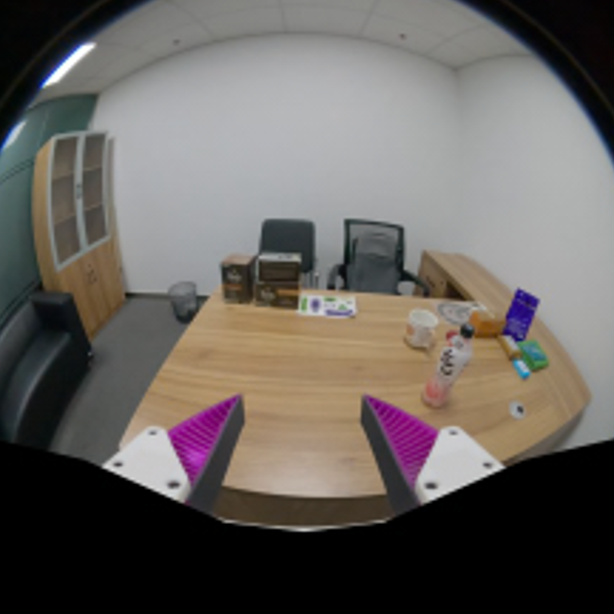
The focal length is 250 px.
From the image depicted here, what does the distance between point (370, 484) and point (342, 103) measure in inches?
82.95

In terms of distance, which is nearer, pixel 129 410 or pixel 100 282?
pixel 129 410

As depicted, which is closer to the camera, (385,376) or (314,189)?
(385,376)

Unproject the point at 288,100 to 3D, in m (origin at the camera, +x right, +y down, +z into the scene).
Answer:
(-0.134, -1.543, 1.369)

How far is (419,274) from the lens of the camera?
1660 mm

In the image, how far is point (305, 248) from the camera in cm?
169.9

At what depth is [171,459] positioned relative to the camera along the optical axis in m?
0.07

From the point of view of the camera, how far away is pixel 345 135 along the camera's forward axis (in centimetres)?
151.2

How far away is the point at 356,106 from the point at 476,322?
5.611 ft

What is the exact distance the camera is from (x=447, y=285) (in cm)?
127.0

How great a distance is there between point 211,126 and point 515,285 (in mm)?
2424

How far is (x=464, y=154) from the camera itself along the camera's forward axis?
4.746 feet

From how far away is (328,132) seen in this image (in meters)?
1.50

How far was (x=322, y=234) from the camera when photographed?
1.92 metres

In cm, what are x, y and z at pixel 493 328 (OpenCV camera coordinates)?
(65.9, 7.6, 69.2)

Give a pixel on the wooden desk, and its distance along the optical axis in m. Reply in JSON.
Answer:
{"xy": [285, 362], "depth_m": 0.609}

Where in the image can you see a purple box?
(521, 316)

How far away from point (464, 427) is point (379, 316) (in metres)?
0.47

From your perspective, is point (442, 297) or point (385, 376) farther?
point (442, 297)
